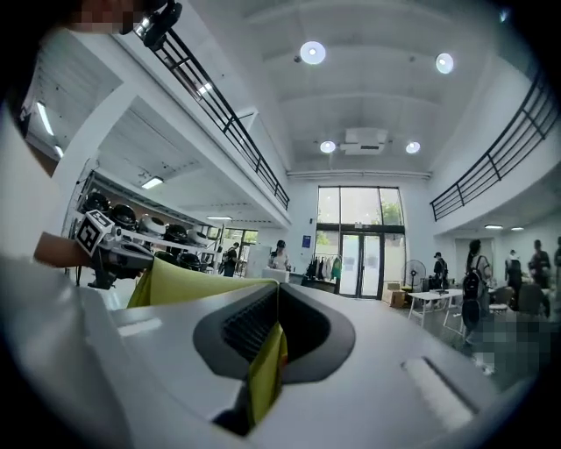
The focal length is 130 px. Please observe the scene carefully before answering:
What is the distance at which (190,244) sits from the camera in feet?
5.373

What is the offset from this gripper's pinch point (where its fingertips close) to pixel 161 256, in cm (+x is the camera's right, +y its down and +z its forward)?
(-152.7, 43.7, 123.5)

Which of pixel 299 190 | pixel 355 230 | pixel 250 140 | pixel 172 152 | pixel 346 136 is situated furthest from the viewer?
pixel 299 190

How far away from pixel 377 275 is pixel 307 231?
2.980 meters

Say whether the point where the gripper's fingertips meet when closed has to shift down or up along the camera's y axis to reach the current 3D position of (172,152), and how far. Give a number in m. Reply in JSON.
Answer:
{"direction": "up", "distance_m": 1.226}

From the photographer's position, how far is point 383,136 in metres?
3.212

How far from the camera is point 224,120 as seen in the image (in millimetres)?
2207

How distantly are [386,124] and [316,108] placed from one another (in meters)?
2.511

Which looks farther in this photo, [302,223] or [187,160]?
[302,223]

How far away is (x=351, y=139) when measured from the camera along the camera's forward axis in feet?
12.371

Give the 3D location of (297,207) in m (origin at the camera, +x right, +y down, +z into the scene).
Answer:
(0.685, -0.455, 5.333)

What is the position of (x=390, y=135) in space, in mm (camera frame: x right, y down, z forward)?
(3963, -3001, 3503)

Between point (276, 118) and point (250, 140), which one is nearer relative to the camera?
point (250, 140)

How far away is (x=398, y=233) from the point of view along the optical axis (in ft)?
12.915

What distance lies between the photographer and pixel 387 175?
4.242 m

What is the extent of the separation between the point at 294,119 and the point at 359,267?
560.5cm

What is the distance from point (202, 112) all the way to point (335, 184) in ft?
16.845

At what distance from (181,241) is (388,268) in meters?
5.701

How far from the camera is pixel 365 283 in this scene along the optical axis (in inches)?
151.35

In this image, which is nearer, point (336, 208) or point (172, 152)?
point (172, 152)

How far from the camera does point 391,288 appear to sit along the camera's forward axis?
3150mm

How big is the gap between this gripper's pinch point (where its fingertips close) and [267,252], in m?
4.707

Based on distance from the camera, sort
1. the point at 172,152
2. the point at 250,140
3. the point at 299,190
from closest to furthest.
the point at 172,152, the point at 250,140, the point at 299,190

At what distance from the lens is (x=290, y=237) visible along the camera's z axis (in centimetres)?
499.4

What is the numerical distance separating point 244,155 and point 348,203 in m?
4.141

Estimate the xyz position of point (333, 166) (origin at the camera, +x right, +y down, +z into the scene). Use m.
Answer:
(2.216, -2.200, 5.154)

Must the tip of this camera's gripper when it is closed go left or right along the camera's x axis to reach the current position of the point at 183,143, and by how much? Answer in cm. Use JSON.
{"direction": "left", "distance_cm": 123.6}
